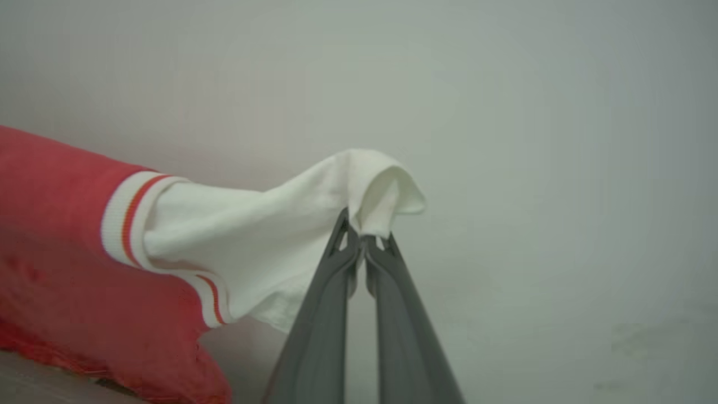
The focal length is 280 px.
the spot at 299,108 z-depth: 21.5 centimetres
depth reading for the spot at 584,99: 19.3 centimetres
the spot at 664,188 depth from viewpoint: 21.6 centimetres
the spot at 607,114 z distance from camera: 19.6 centimetres
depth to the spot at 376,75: 19.9 centimetres
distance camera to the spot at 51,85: 22.3 centimetres
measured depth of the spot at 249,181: 24.8 centimetres
